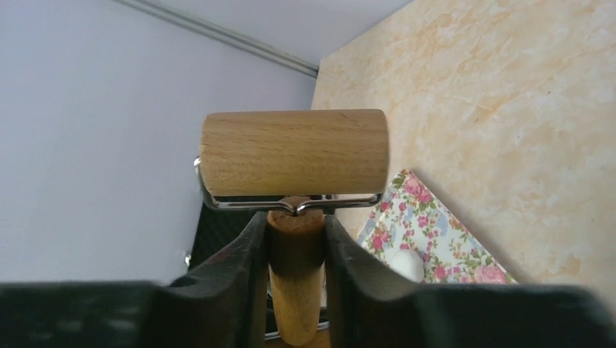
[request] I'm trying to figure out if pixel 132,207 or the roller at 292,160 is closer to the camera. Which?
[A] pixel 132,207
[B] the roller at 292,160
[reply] [B]
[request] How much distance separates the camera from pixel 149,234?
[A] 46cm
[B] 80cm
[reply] [B]
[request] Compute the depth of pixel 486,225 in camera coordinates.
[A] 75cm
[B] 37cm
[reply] [B]
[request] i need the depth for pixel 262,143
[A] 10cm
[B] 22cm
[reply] [A]
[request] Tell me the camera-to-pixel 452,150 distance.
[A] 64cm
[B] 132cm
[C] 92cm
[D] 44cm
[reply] [D]
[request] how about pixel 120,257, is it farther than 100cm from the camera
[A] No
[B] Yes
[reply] [A]
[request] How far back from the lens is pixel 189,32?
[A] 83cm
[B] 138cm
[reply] [A]
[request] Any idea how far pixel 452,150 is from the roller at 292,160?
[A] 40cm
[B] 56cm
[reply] [A]
